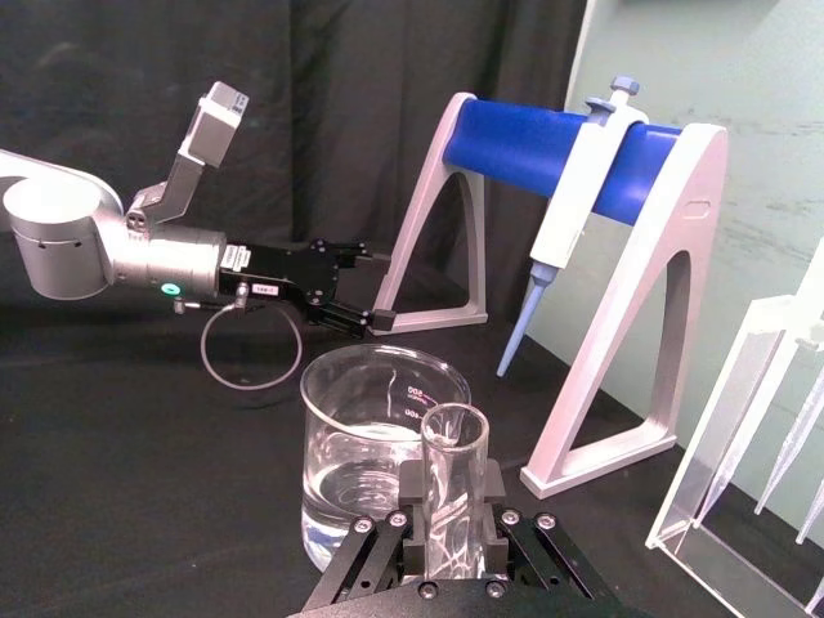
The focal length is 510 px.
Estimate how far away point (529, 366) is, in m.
0.597
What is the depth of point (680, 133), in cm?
33.9
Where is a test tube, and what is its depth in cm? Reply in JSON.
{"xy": [453, 428], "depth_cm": 14.0}
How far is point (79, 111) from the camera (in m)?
0.705
